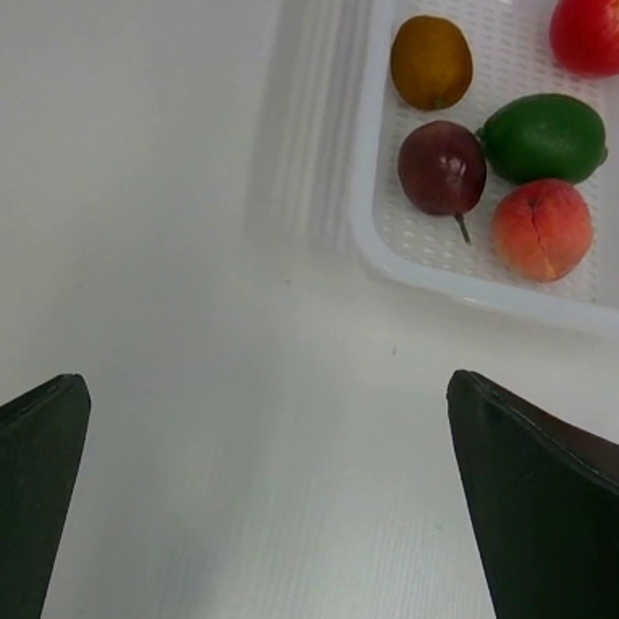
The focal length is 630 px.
If the image is revealed gradually from the bottom up, which of the red fruit located at (610,16) or the dark maroon fruit located at (440,168) appears first? -> the dark maroon fruit
If this image were projected onto a thin translucent screen, which side of the brownish-orange fruit located at (432,62) would the red fruit located at (610,16) seem to be on, left or right, to someone standing beside the projector? -> right
Starting from the centre of the picture, which direction leads away from the orange fruit located at (542,227), right or left? -> left
To slide the dark maroon fruit located at (440,168) until it touches the green fruit located at (545,138), which way, left or right, must the dark maroon fruit located at (440,168) be pushed as seen in the image? -> right
To slide the green fruit located at (545,138) toward the centre of the photo, which side of it should you push on, left or right? -> right
